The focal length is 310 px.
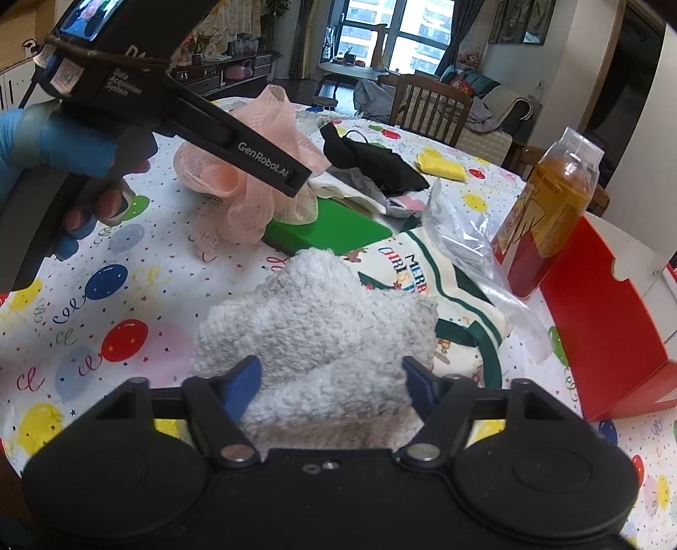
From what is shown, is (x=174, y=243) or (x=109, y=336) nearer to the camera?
(x=109, y=336)

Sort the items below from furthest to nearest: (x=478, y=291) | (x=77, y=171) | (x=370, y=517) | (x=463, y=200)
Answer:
1. (x=463, y=200)
2. (x=478, y=291)
3. (x=77, y=171)
4. (x=370, y=517)

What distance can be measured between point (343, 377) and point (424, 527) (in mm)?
90

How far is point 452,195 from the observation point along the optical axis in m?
0.429

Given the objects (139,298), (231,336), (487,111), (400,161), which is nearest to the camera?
(231,336)

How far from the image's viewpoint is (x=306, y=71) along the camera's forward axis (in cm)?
384.3

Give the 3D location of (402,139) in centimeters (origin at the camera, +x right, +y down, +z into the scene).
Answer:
(13.5, -29.3, 56.5)

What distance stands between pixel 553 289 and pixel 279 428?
0.326 meters

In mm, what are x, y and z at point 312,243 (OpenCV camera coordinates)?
(-18, -35, 250)

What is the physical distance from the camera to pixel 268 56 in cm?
330.6

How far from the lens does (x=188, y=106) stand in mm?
105

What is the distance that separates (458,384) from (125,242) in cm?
30.1

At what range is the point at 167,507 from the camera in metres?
0.037

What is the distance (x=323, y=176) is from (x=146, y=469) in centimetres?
32.1

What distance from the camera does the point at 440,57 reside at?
342.9cm

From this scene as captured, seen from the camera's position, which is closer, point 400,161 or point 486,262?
point 486,262

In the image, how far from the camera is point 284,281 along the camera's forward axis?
0.177 meters

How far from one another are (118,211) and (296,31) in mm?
4880

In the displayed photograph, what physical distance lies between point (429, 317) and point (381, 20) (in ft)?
16.436

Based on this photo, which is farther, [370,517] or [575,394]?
[575,394]

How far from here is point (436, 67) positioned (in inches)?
138.73

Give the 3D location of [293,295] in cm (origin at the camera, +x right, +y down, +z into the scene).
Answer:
(-2.2, 0.4, 17.0)

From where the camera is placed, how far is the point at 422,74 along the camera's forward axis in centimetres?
351.8
